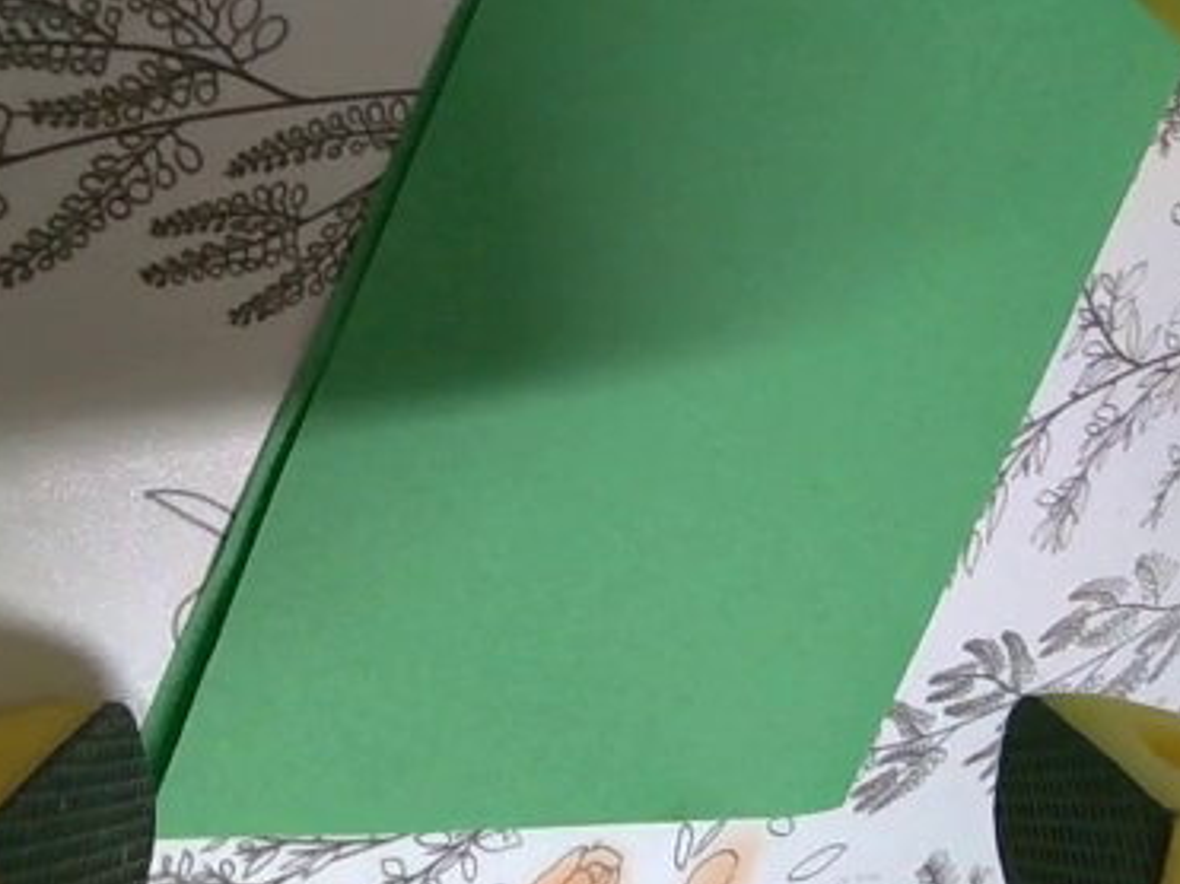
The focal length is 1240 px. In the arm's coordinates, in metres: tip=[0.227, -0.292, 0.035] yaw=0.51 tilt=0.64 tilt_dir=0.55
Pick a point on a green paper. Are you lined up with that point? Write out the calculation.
Green paper: at (809, 77)
Where the gripper would land if lowered straight down: (431, 617)
Gap right in the image ≈ 0.040 m
Gap up in the image ≈ 0.042 m
Image right, in the arm's axes = (cos(yaw), sin(yaw)) = (cos(0.51), sin(0.51)) = (0.873, 0.488)
Image up, in the arm's axes = (-sin(yaw), cos(yaw)) = (-0.488, 0.873)
Move = gap right × image right + gap up × image up = 0.040 × (0.873, 0.488) + 0.042 × (-0.488, 0.873) = (0.014, 0.056) m
Goal = tip + move = (0.227, -0.292) + (0.014, 0.056) = (0.241, -0.236) m
Length of the move = √(0.014² + 0.056²) = 0.058 m
Lined up (within 0.02 m)? 0.058 ≥ 0.02, so no
